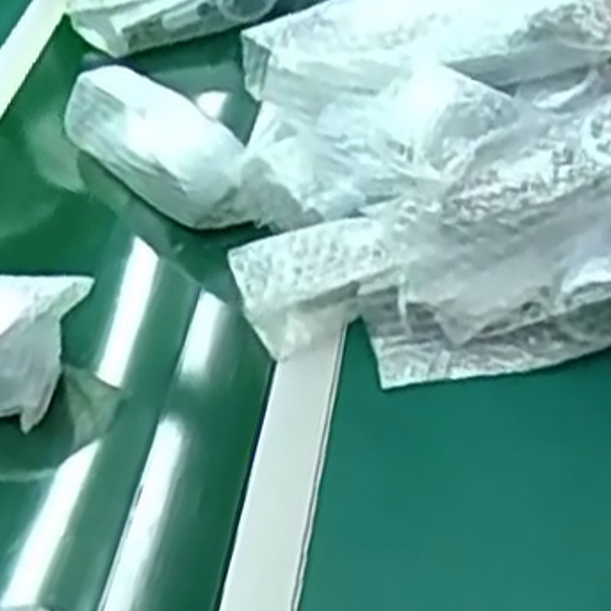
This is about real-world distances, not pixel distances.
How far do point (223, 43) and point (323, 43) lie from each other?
1.008 feet

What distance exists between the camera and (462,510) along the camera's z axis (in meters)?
0.741

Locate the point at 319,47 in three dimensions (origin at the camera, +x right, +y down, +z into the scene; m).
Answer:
(0.010, -0.177, 0.815)

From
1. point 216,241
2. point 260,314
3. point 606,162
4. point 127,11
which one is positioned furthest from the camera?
point 127,11

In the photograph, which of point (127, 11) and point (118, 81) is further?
point (127, 11)

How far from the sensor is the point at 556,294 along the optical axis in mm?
729

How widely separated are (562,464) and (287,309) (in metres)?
0.196

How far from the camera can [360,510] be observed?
74.6 centimetres

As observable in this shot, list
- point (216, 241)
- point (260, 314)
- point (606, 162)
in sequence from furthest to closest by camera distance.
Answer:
point (216, 241) → point (260, 314) → point (606, 162)

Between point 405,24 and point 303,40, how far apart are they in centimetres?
7.7

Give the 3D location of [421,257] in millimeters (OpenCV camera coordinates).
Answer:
(71, -30, 736)

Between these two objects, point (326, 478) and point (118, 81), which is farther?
point (118, 81)

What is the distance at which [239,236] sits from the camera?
89.6 centimetres

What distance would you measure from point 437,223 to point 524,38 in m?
0.132

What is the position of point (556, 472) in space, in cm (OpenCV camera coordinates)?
(15.3, 10.2, 73.8)

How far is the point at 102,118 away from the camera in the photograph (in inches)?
36.74

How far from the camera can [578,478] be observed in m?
0.738

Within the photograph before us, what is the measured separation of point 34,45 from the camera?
3.473 ft

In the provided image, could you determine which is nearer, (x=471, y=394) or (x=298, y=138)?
(x=471, y=394)

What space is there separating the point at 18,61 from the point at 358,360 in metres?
0.489

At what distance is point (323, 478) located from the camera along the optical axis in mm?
747

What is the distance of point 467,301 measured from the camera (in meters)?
0.742

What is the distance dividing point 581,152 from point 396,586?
0.283 m
